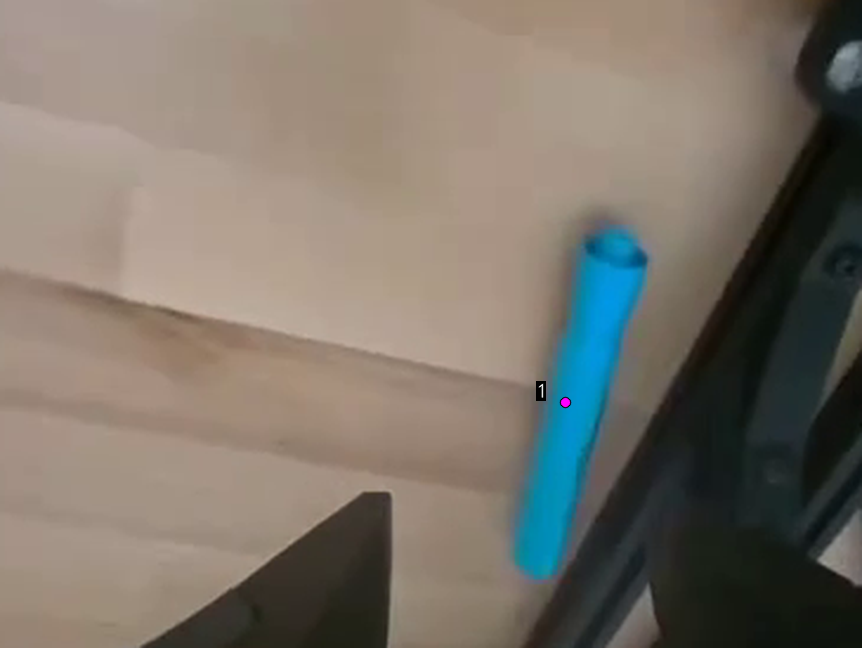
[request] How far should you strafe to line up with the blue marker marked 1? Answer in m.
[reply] right by 0.023
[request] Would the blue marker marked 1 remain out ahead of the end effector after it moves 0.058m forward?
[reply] yep
